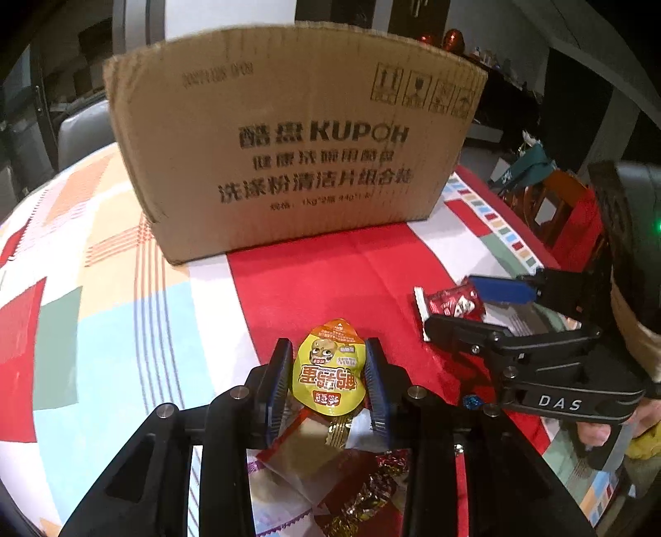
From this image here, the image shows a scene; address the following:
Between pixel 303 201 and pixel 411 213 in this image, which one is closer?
pixel 303 201

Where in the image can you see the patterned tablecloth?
(103, 289)

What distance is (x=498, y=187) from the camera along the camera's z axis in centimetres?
43.7

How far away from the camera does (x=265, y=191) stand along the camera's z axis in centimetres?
14.6

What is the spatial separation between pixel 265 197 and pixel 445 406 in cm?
14.5

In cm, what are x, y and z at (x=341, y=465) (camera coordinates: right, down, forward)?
(0.7, 8.9, 9.9)

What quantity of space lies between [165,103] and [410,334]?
19.2 centimetres

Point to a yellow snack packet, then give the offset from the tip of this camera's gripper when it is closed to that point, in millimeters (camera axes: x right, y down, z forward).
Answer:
(329, 378), offset (1, 8, -25)

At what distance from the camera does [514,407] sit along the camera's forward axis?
0.078 m

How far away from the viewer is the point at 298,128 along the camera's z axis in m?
0.117

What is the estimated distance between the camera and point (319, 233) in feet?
0.644

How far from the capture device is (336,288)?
0.173 meters

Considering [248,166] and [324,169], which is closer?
[248,166]

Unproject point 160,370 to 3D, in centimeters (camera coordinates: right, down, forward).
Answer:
(-10.2, 5.5, 12.4)

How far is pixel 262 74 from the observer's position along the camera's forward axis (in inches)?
3.39

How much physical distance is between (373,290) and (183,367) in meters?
0.135

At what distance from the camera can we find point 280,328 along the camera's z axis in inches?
5.98

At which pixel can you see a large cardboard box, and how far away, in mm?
(298, 136), 122 mm

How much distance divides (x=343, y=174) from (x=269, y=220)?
5.8 cm
